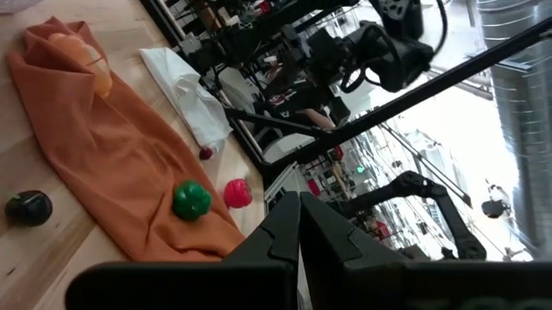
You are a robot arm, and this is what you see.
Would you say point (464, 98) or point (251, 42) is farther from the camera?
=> Point (464, 98)
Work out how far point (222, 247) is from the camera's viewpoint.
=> 374 millimetres
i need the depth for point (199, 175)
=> 430 millimetres
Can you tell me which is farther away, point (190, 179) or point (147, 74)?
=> Point (147, 74)
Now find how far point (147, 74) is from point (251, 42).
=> 323 millimetres
